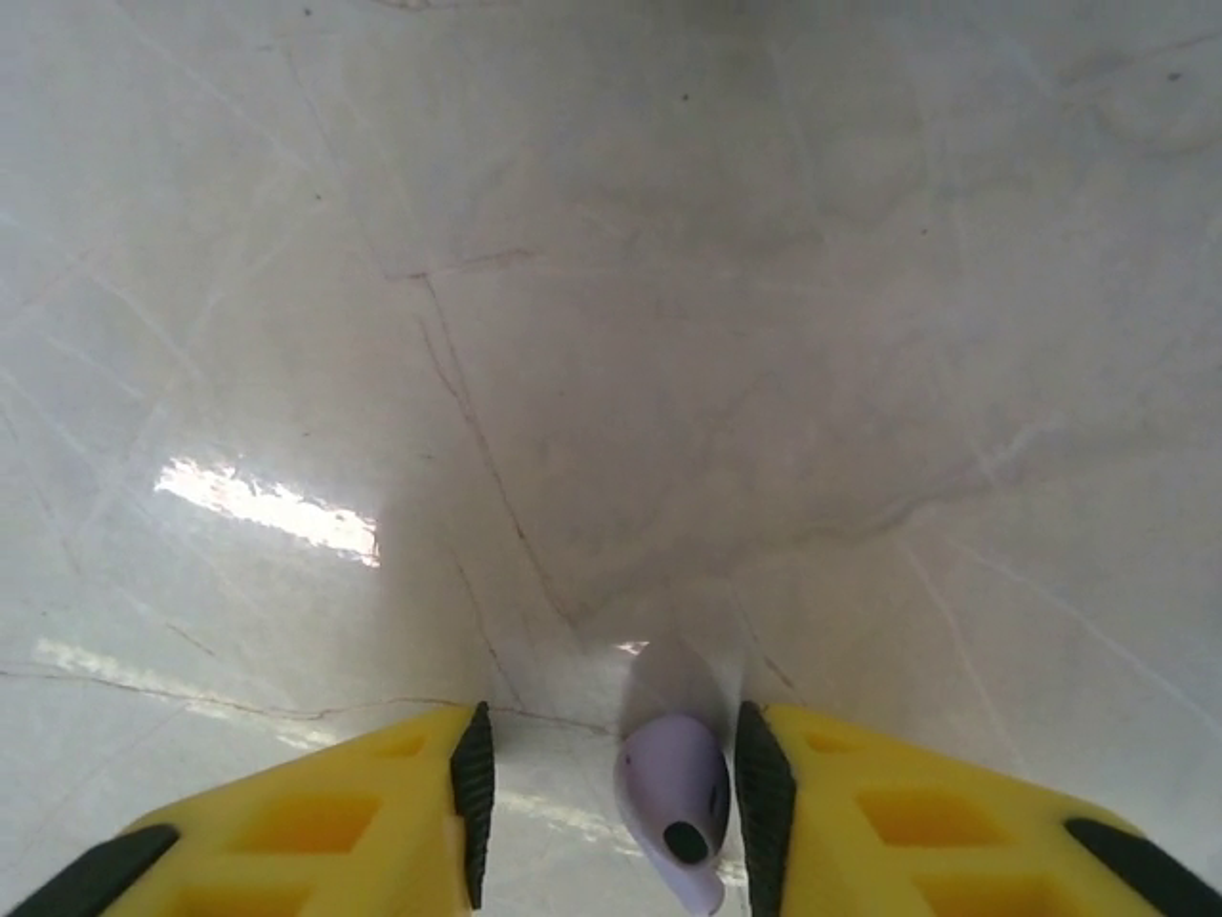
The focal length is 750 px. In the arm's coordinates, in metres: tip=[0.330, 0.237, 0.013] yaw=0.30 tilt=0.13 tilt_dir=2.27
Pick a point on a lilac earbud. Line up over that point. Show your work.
Lilac earbud: pixel (674, 788)
Where the gripper would land: (614, 744)
Offset right in the picture ≈ 0.008 m
Offset up in the picture ≈ 0.001 m
Picture right, in the arm's axes = (cos(yaw), sin(yaw)) = (cos(0.30), sin(0.30)) = (0.955, 0.296)
Picture up, in the arm's axes = (-sin(yaw), cos(yaw)) = (-0.296, 0.955)
Move = offset right × picture right + offset up × picture up = 0.008 × (0.955, 0.296) + 0.001 × (-0.296, 0.955) = (0.007, 0.003) m
Target = tip + move = (0.330, 0.237) + (0.007, 0.003) = (0.337, 0.240) m
Distance to move = √(0.007² + 0.003²) = 0.008 m
Lined up before the move (within 0.02 m)? 0.008 < 0.02, so yes
